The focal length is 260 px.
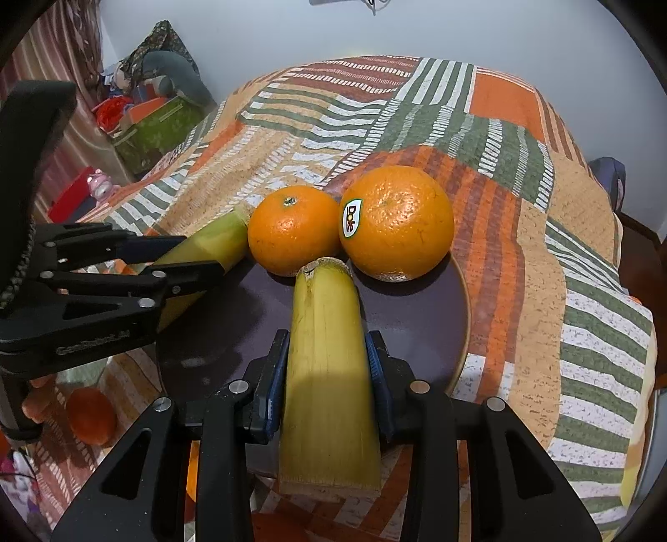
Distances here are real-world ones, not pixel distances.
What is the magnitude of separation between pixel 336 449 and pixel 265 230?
0.123 metres

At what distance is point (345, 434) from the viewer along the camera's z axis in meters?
0.070

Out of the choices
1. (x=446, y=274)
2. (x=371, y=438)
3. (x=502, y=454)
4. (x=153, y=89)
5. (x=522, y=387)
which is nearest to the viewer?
(x=502, y=454)

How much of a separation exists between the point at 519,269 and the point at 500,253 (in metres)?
0.019

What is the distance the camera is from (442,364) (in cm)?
10.7

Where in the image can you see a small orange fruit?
[90, 417]

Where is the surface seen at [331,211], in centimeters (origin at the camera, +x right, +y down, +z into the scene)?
(0.3, -3.9, 15.1)

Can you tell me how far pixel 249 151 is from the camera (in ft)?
0.915

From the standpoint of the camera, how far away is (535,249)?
5.94 inches

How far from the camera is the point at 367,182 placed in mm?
132

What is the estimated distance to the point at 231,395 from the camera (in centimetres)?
7.2

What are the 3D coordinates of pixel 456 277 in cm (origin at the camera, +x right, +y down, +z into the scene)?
(7.4, 0.0, 13.3)

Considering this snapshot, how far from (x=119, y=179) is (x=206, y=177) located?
60.53 inches

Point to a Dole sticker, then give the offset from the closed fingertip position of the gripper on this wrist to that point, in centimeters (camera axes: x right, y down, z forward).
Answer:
(352, 218), offset (1.2, -6.6, 0.0)

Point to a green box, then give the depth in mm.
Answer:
(154, 129), 969 mm

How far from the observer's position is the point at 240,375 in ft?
0.442

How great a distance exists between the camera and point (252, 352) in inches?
5.70

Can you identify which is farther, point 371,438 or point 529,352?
point 529,352

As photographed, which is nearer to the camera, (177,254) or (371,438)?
(371,438)

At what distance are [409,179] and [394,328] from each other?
8.0cm

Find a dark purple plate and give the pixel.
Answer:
[417,317]
